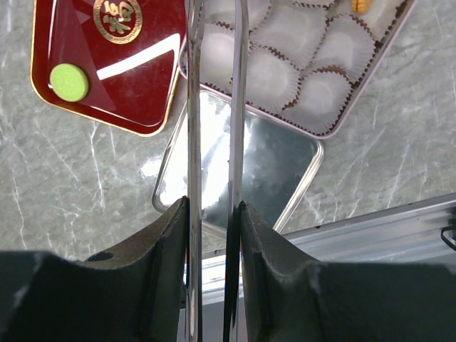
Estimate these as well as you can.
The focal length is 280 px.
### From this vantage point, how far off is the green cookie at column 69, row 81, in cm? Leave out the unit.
33.3

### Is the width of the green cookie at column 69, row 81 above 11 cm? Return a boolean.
False

